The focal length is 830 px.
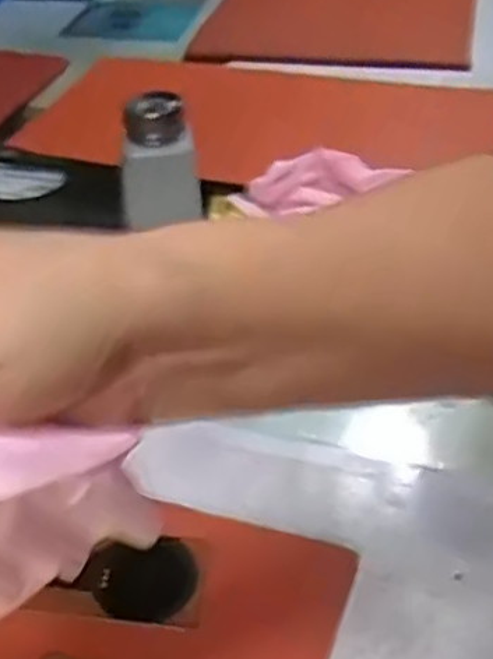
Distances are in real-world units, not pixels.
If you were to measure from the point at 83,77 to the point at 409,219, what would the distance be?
2.470ft

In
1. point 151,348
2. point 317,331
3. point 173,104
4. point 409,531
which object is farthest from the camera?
point 173,104

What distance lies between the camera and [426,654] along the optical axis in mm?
374

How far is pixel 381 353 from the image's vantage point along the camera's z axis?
256mm

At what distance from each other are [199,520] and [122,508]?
3.9 centimetres

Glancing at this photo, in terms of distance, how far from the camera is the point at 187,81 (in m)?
0.867

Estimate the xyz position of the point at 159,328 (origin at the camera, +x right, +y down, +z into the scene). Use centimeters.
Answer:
(-2.1, 0.0, 20.2)

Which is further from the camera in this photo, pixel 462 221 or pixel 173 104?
pixel 173 104

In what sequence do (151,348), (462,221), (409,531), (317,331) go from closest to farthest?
1. (151,348)
2. (317,331)
3. (462,221)
4. (409,531)

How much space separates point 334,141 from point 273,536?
53.2cm

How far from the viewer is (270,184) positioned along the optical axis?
65.4 cm

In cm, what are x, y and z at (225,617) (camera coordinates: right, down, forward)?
(-1.0, 13.2, 37.7)

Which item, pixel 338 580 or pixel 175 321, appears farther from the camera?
pixel 338 580

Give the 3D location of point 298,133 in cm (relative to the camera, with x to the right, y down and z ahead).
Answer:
(5.2, -20.1, 85.9)

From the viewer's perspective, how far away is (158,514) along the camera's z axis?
41.6 centimetres

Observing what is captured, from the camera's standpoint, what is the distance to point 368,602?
1.283 feet

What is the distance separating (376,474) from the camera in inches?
17.48

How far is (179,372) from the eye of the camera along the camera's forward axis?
21.0 centimetres

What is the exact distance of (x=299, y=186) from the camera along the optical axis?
2.082 feet

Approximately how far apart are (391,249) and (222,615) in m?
0.205

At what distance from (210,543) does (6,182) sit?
45.2 centimetres

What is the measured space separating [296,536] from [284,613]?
41mm
